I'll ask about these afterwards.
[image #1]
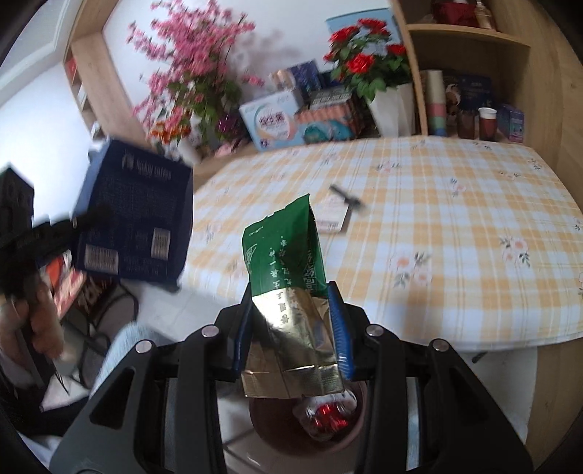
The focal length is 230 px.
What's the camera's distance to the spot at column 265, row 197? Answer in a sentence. It's 56.3 cm away.
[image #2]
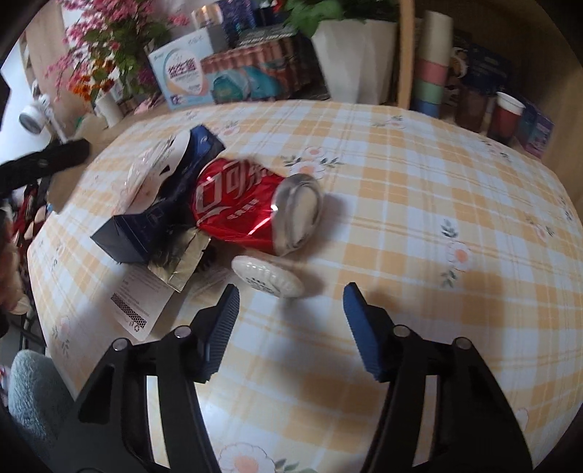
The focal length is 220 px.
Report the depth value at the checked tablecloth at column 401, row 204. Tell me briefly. Depth: 19.5 cm.
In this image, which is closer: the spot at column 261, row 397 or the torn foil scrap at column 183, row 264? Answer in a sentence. The spot at column 261, row 397 is in front.
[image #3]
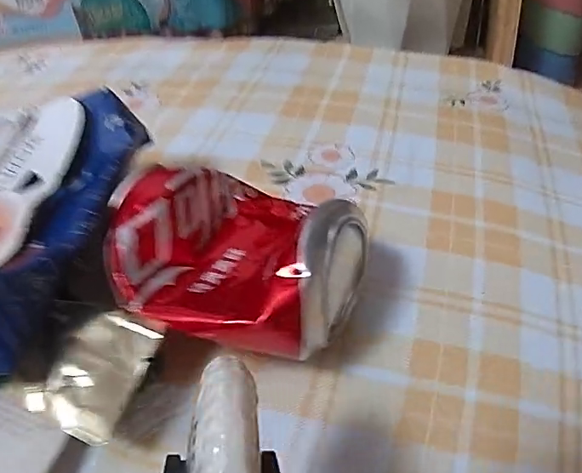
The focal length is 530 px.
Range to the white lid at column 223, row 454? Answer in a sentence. I'd estimate 9.6 cm.
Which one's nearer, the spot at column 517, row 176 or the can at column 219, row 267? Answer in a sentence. The can at column 219, row 267 is closer to the camera.
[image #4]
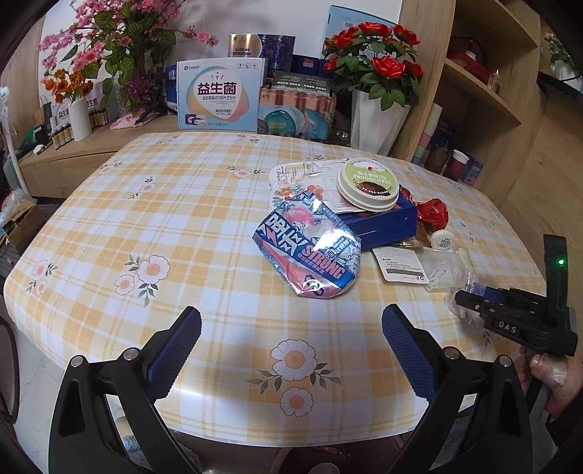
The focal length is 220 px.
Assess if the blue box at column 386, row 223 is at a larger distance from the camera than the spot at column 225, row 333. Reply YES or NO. YES
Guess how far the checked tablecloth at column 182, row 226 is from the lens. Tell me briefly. Roughly 26.3 cm from the viewpoint.
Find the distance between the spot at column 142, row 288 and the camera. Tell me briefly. Close to 19.3 cm.
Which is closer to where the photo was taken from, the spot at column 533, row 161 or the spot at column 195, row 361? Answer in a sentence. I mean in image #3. The spot at column 195, row 361 is nearer the lens.
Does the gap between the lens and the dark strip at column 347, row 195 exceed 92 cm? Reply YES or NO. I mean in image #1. NO
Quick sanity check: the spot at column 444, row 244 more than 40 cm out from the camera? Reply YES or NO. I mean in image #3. NO
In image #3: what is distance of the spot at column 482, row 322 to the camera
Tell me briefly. Close to 22.2 cm.
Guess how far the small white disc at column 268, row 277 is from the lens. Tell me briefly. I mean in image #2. Depth: 13.5 cm.
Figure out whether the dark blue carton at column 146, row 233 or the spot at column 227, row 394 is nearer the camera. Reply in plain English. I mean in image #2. The spot at column 227, row 394, by the look of it.
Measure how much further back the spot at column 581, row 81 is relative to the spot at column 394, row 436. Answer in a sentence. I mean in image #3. That's about 28.8 cm.
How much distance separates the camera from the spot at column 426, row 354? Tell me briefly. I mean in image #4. Maybe 6.5 cm.
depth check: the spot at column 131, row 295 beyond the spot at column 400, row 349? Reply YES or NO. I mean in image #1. YES
